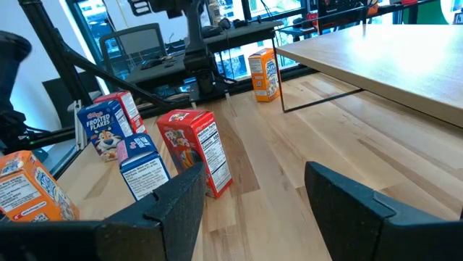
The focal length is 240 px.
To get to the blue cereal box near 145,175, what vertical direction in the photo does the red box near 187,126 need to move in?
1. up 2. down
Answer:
2
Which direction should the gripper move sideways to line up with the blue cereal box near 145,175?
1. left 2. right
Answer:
1
